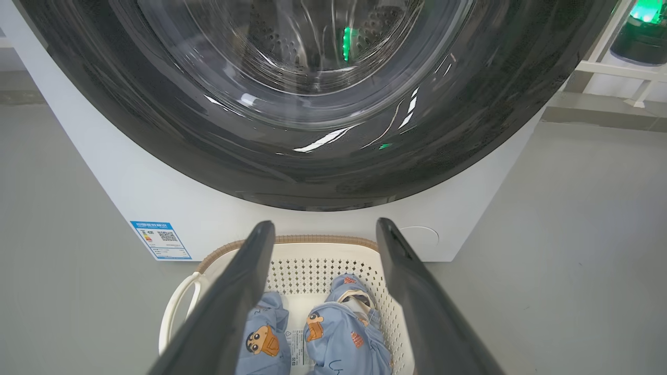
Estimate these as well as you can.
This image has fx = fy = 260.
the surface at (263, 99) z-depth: 301 mm.
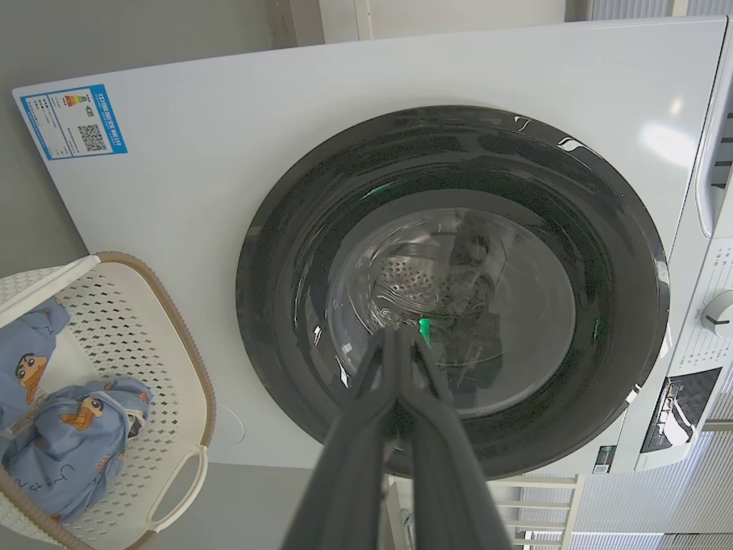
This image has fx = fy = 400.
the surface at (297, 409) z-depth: 510 mm.
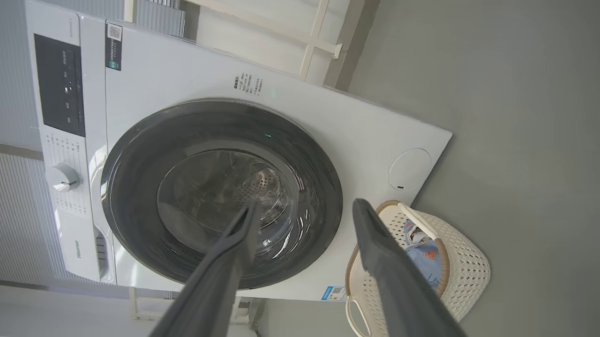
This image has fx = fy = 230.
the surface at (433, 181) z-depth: 547 mm.
